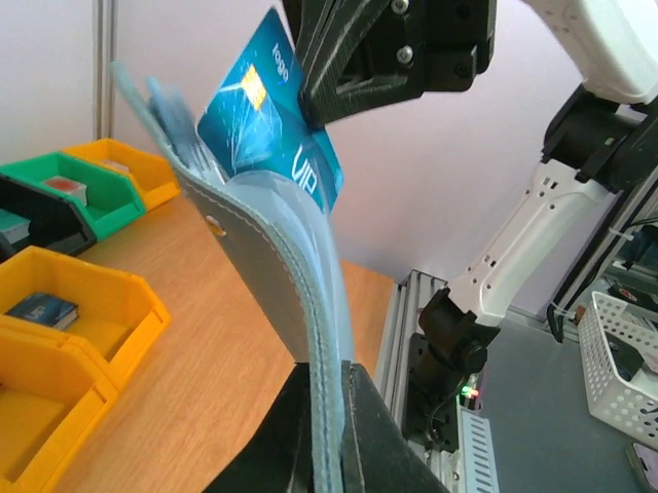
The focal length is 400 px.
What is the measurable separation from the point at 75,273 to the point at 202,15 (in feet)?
1.698

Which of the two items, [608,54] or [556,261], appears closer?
[608,54]

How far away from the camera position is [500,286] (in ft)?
1.455

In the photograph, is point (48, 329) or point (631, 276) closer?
point (48, 329)

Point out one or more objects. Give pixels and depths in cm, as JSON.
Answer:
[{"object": "half-out blue card", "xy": [262, 113], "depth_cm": 12.4}]

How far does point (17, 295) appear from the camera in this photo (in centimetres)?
46.4

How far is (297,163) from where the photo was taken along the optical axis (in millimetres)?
144

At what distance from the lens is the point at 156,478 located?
1.213 ft

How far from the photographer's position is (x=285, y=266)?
0.083 meters

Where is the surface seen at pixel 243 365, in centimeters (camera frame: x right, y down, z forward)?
(-10.5, 15.5, 51.0)

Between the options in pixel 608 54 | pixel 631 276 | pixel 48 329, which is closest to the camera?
pixel 608 54

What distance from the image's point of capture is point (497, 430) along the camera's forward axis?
0.530 meters

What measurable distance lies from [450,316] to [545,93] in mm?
423

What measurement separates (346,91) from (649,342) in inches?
34.96

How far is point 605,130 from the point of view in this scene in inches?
14.78

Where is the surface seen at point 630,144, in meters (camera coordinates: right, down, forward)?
(0.275, -0.090, 0.359)

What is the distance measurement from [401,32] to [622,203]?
68.8 cm

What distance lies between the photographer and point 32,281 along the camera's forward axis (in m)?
0.480
